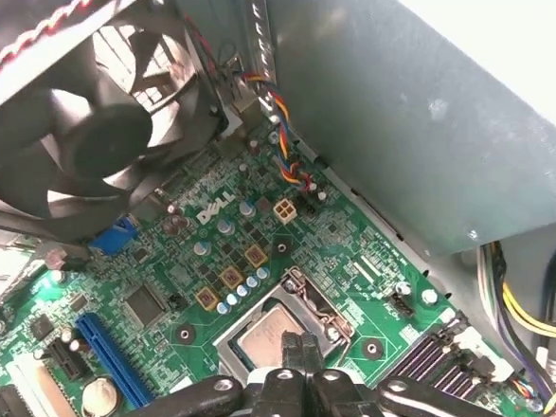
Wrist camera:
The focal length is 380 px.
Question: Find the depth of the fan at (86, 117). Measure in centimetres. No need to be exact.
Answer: 12 cm.

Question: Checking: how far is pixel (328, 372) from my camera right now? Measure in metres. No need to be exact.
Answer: 0.13 m.

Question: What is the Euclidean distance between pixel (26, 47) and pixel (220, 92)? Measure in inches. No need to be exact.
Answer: 3 in.

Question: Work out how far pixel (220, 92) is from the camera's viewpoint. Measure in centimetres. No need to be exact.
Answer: 15 cm.

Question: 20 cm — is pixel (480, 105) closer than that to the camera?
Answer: Yes.

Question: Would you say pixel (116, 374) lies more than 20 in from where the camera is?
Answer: No.

